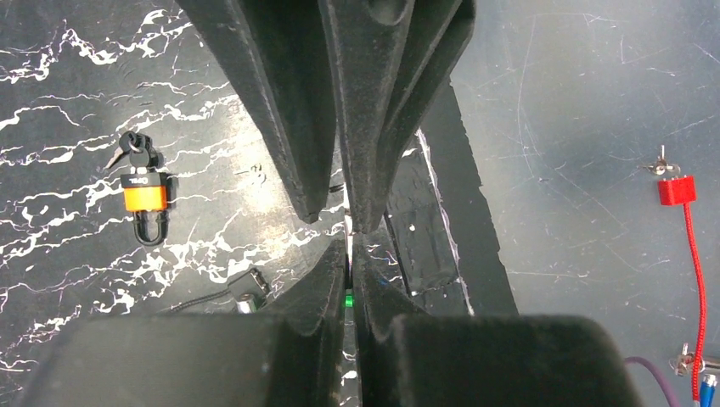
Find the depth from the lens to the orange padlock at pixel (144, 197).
404 mm
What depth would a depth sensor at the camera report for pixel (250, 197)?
430 mm
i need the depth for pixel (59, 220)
421 mm
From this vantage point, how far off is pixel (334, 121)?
133 mm
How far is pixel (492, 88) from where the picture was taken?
441 mm
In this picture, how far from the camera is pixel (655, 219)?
447 mm
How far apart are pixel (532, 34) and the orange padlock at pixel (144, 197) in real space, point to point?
494 mm
